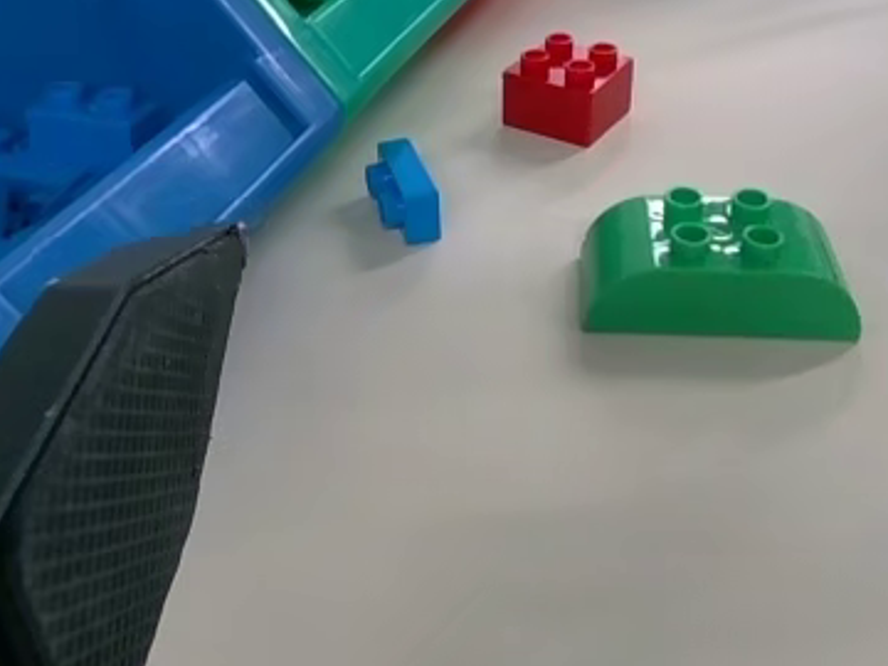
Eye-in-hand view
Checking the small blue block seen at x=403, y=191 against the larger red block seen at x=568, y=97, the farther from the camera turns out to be the larger red block.
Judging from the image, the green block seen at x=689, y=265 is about 6.1 cm long.
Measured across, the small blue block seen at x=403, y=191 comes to 1.7 cm.
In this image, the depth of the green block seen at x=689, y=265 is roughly 22.1 cm.
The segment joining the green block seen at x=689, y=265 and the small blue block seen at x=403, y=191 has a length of 7.9 cm.
